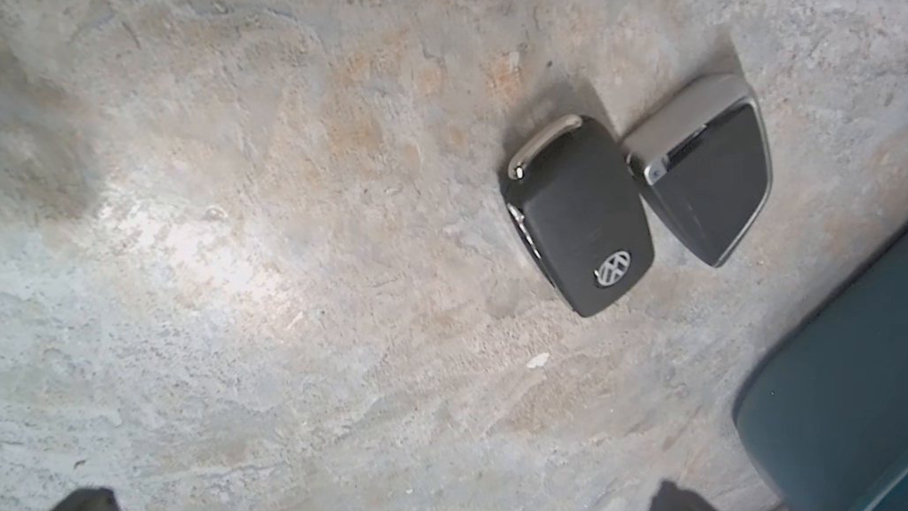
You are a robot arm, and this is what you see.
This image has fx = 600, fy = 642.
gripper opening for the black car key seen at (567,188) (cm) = 3.4
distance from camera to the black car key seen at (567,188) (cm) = 15.4
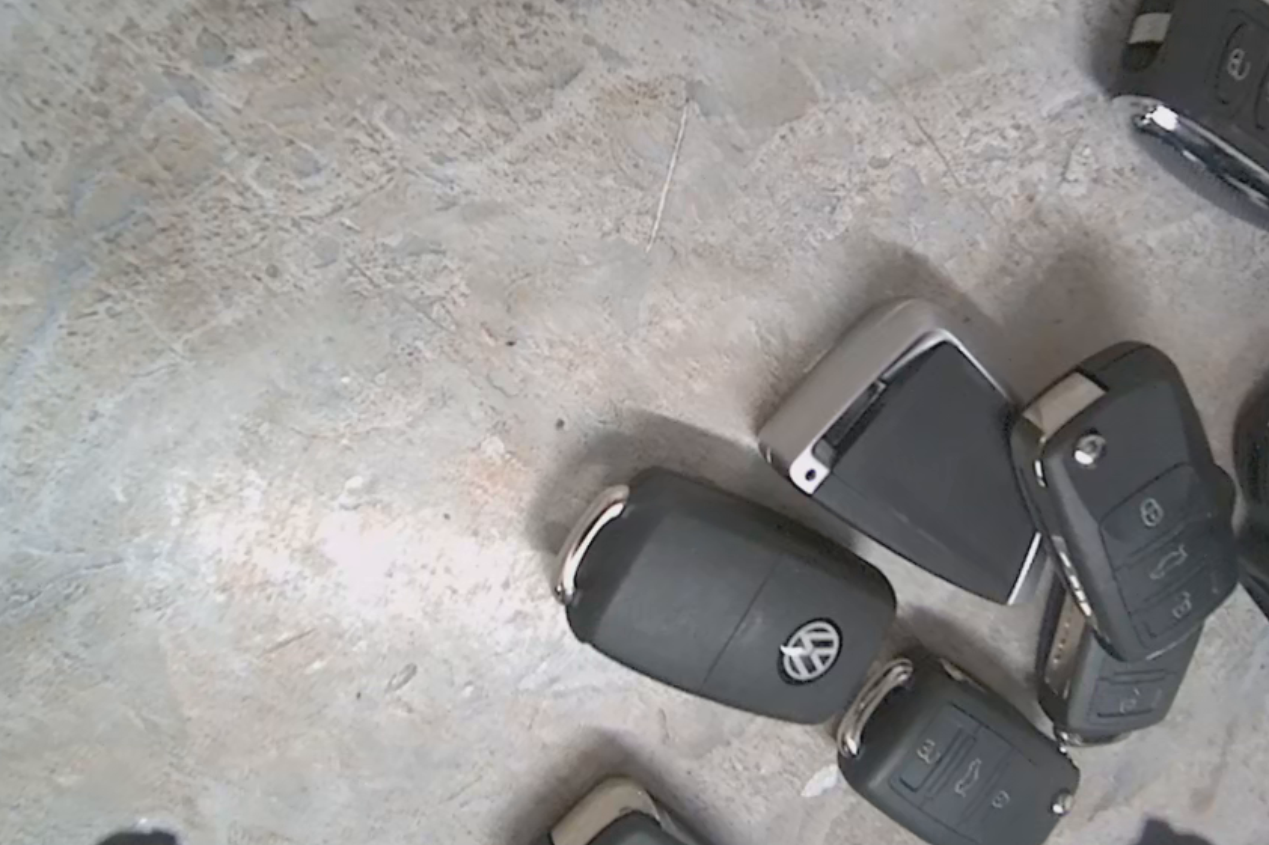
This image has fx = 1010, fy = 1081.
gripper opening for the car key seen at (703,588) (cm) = 3.3
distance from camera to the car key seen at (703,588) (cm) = 17.4
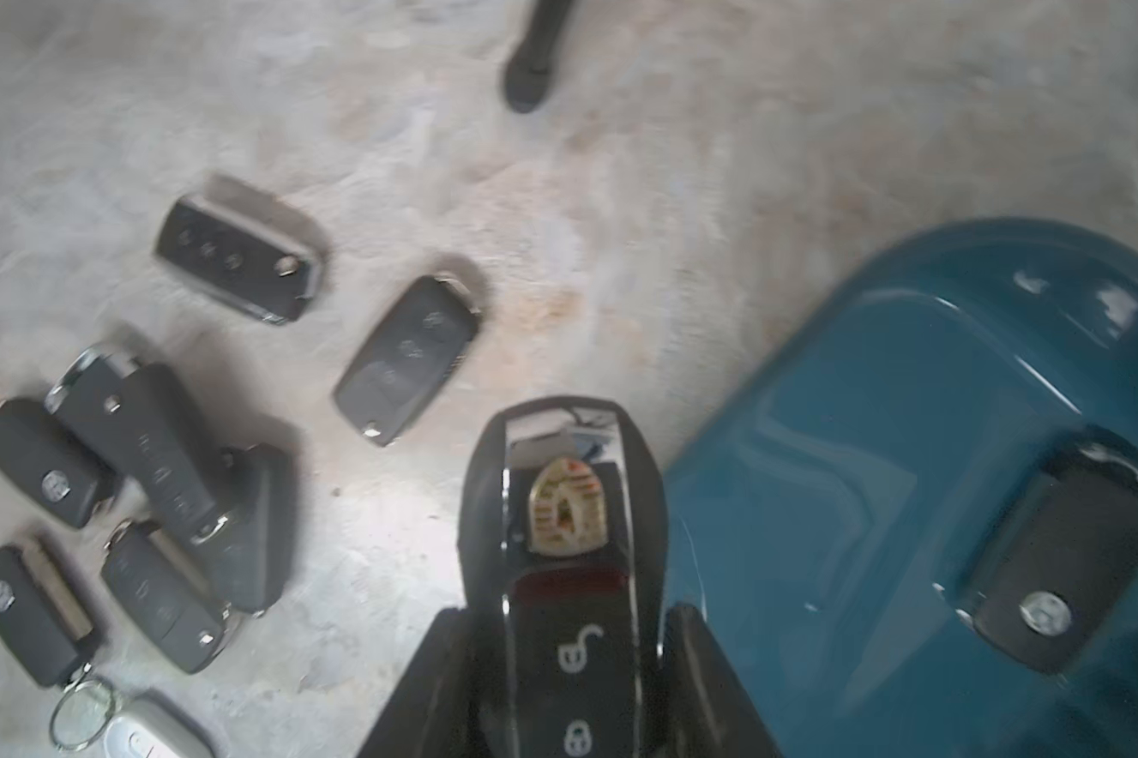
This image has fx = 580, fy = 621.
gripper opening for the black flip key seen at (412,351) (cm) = 3.4
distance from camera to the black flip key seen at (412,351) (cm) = 22.7
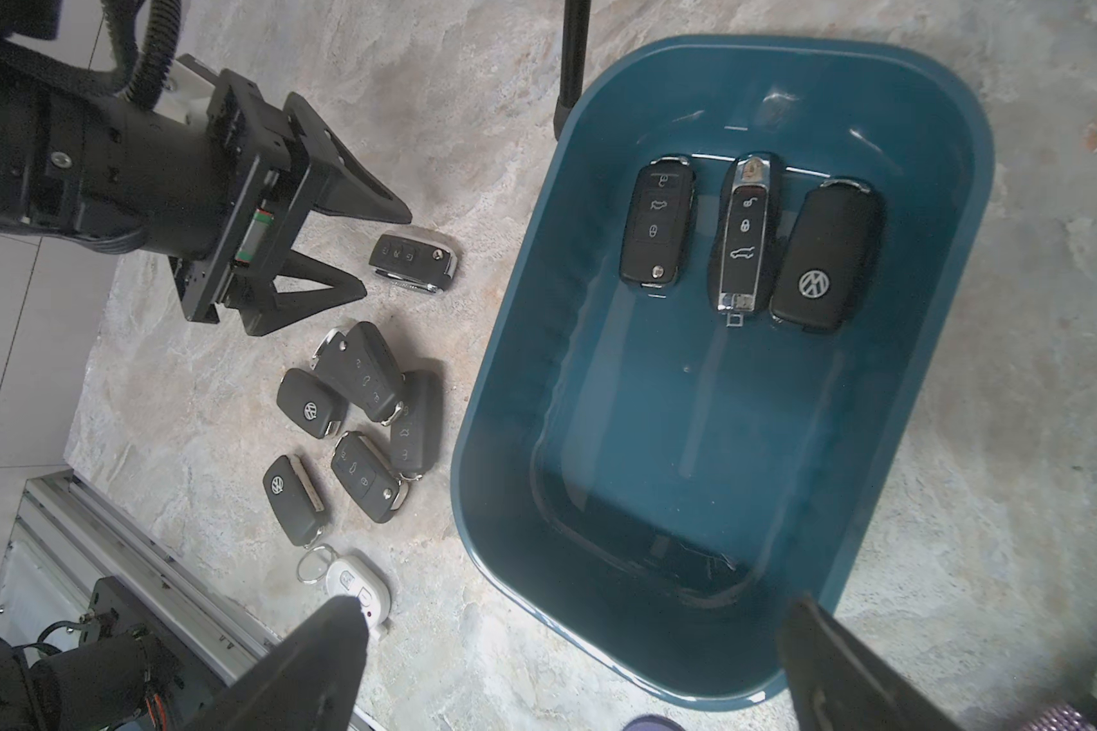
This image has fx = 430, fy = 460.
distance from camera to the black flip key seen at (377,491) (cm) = 30.0
